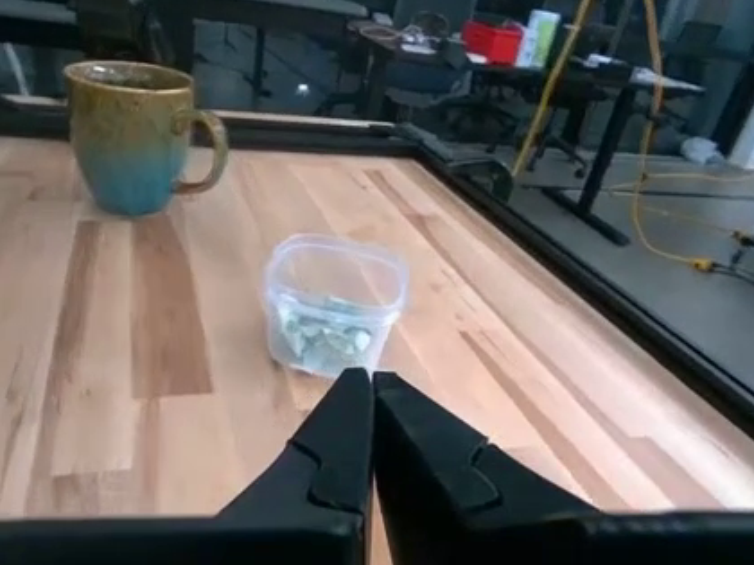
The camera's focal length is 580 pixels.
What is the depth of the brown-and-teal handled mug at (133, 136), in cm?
46.2
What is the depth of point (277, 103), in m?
3.453
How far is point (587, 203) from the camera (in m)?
3.179
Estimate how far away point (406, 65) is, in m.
2.689
